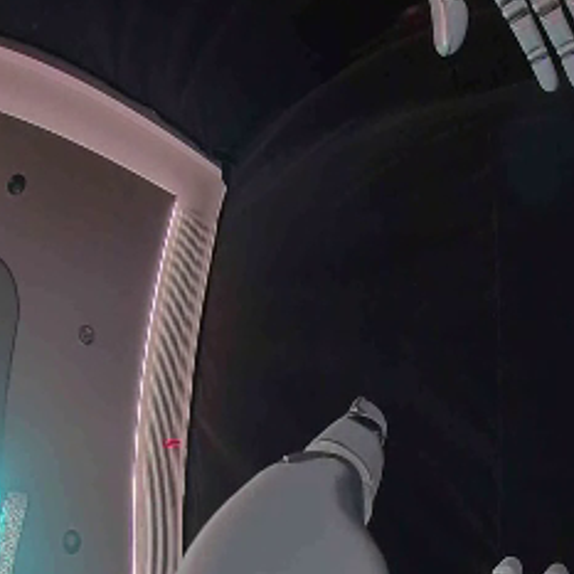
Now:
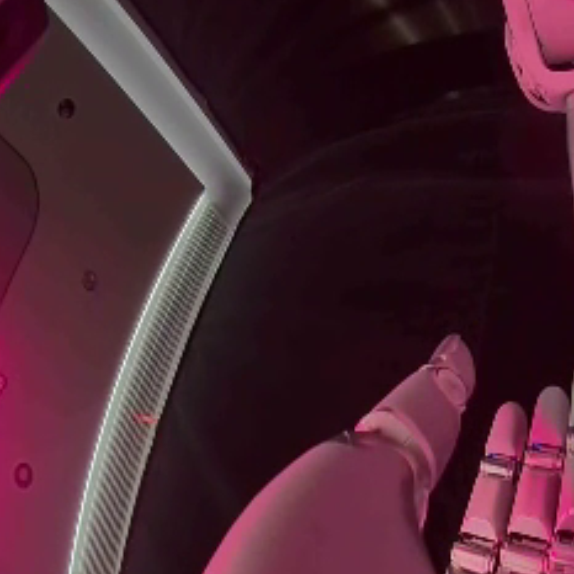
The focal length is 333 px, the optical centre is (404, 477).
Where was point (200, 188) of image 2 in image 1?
[171, 198]
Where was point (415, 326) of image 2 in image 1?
[423, 276]
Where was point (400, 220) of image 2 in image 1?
[384, 164]
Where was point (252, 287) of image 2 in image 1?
[247, 279]
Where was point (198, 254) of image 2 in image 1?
[186, 265]
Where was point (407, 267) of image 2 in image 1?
[403, 214]
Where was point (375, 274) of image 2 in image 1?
[371, 231]
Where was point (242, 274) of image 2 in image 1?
[235, 269]
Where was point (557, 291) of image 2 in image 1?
[570, 203]
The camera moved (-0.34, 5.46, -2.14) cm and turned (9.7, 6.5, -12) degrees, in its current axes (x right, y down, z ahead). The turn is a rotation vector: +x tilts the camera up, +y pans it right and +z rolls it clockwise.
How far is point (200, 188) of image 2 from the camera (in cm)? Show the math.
Same point in image 1: (171, 198)
Lens distortion: too large to triangulate
Estimated depth: about 106.0 cm
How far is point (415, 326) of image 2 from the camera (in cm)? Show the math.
Same point in image 1: (423, 276)
Lens distortion: too large to triangulate
Estimated depth: about 67.4 cm
